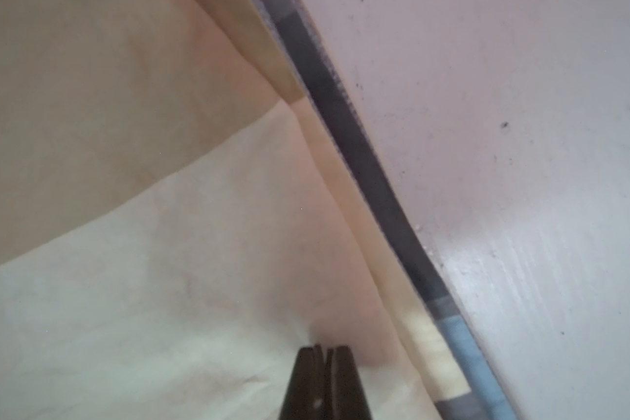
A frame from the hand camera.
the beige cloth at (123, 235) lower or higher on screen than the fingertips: Higher
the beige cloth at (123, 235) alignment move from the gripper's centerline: Left: 68 mm, up: 25 mm
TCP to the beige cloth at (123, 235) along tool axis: 24 mm
